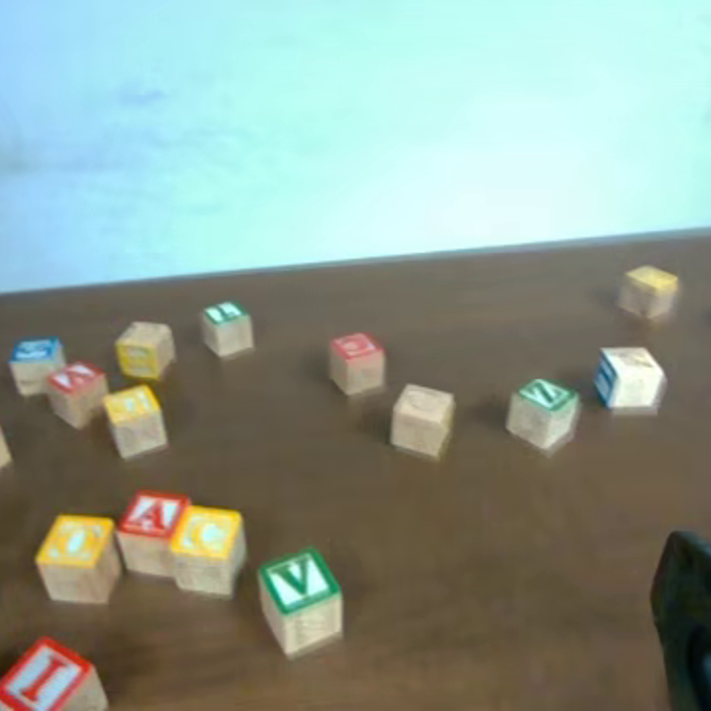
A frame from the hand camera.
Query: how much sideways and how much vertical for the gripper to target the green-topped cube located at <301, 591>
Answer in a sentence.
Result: Lining up the fingers on the green-topped cube located at <301, 591> means moving them 0.001 m to the right and 0.152 m down.
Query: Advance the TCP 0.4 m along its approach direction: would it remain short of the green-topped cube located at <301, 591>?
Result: no
